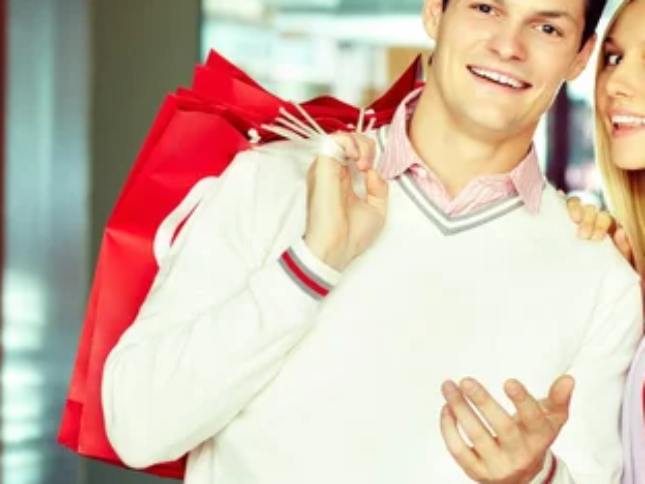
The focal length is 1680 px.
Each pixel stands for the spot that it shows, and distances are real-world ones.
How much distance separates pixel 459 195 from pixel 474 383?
382 millimetres

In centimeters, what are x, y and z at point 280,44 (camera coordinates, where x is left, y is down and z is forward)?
(18, -86, 732)

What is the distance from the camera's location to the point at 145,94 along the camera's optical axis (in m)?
7.36

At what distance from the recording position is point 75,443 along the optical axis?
80.4 inches

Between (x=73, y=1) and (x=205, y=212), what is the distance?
13.9ft

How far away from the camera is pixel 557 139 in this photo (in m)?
7.77

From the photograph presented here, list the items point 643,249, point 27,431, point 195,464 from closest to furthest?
1. point 195,464
2. point 643,249
3. point 27,431

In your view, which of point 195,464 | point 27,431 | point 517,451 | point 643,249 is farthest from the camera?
point 27,431

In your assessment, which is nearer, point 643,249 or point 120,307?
point 120,307

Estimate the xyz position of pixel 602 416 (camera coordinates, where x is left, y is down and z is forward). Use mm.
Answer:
(-317, 198, 1890)

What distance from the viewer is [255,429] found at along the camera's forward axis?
1.84 metres

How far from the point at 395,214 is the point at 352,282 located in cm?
11

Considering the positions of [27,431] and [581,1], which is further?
[27,431]

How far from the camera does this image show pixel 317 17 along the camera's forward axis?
7381 mm

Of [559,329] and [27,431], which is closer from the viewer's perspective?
[559,329]

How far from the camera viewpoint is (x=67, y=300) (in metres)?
6.02

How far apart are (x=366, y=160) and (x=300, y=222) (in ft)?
0.39

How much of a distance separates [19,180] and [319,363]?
155 inches

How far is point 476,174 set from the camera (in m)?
1.98

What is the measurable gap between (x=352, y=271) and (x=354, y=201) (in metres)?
0.10

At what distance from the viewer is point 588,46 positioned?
6.64 feet

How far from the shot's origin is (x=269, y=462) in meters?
1.84

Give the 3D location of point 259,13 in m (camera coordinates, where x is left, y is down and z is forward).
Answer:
(0.27, -1.00, 7.34)
